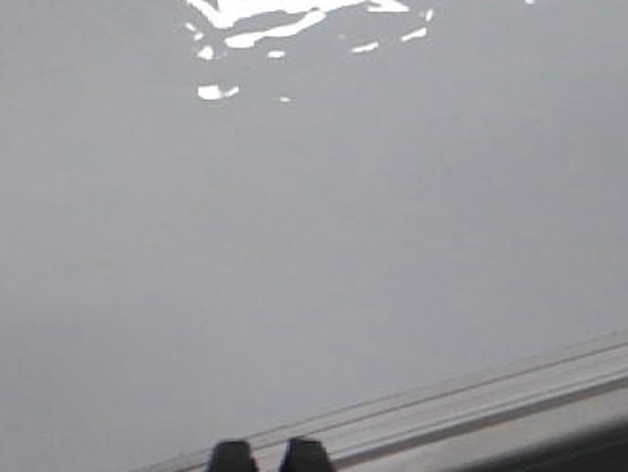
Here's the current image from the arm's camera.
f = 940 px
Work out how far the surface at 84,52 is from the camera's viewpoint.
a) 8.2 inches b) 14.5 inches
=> a) 8.2 inches
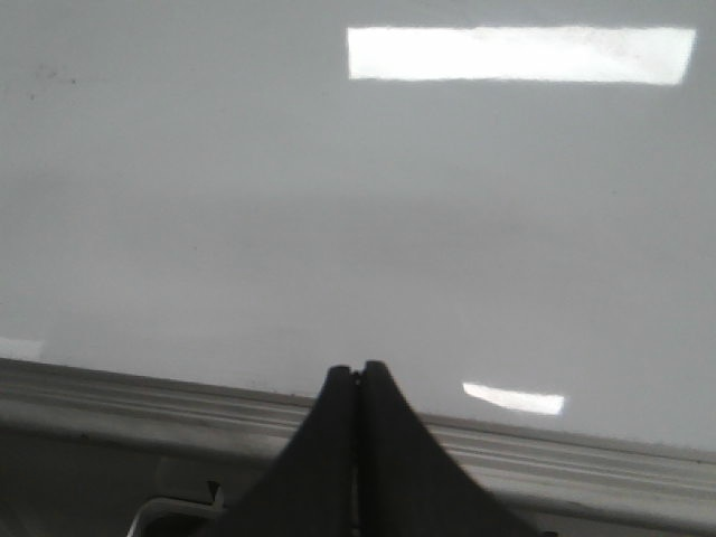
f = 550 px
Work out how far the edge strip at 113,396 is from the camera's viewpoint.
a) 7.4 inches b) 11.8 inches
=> a) 7.4 inches
